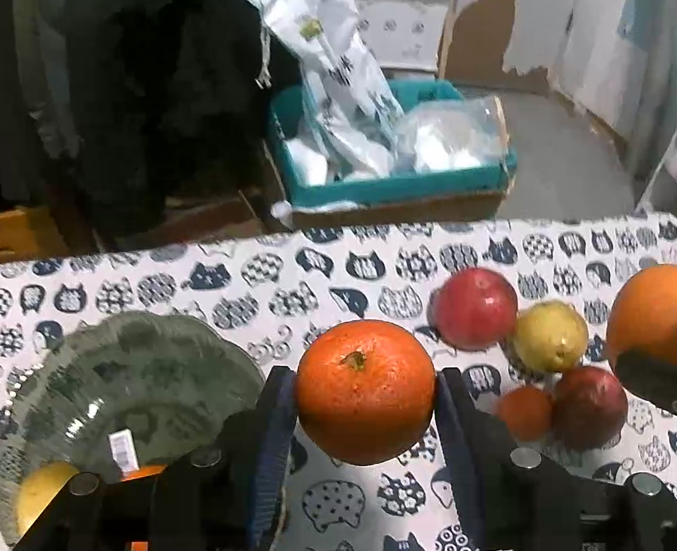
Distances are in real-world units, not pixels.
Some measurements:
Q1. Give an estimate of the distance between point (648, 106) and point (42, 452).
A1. 181.7 centimetres

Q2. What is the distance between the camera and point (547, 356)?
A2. 31.3 centimetres

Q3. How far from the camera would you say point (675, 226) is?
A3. 47.0 centimetres

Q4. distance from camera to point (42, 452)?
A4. 27.5 centimetres

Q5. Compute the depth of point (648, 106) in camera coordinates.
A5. 114.4 centimetres

